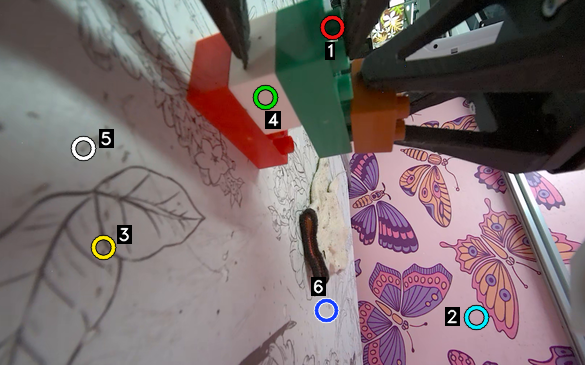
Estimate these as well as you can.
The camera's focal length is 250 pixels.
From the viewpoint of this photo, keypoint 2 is 49.4 centimetres away.
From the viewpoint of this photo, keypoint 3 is 6.2 centimetres away.
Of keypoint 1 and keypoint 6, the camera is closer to keypoint 1.
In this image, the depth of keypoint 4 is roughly 9.7 centimetres.
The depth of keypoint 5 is 6.1 centimetres.
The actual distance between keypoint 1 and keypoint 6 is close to 25.0 centimetres.
